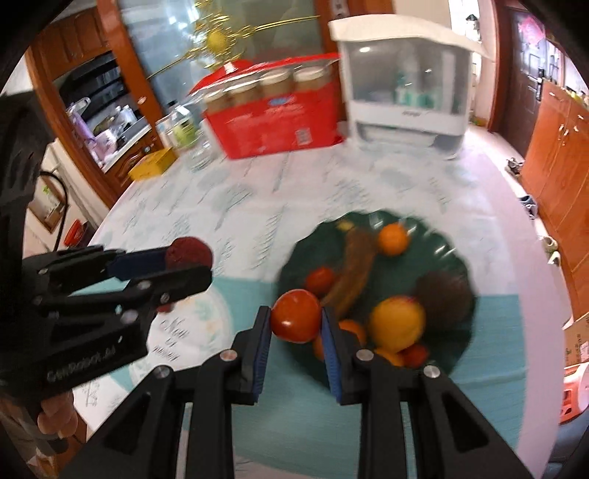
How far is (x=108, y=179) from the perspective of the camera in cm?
102.4

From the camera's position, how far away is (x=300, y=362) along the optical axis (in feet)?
0.672

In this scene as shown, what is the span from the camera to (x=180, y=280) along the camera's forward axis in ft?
0.365

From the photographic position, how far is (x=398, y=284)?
247mm

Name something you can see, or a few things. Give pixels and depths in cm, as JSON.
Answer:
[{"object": "large yellow-orange fruit", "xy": [398, 324], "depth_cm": 17.8}, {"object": "long brown banana", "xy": [355, 269], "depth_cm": 23.6}, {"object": "tomato", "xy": [296, 315], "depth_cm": 11.1}, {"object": "dark fuzzy-looking round fruit", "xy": [444, 295], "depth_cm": 17.9}]

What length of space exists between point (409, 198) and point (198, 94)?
47.4 centimetres

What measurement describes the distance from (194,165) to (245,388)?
0.608m

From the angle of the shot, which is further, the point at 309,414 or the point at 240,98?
the point at 240,98

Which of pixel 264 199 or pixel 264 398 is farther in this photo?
pixel 264 199

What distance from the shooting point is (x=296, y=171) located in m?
0.431

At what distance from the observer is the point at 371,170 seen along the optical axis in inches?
15.32

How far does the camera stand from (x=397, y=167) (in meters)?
0.382

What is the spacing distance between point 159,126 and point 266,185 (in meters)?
0.570

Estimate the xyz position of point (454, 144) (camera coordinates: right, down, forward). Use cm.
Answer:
(33.1, -22.5, 33.9)

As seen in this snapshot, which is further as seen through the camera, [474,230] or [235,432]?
[474,230]

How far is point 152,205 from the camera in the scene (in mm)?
494

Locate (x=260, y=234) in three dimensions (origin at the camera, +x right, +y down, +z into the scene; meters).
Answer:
(-0.055, -0.029, 0.350)

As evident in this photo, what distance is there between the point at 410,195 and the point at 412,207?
0.100ft
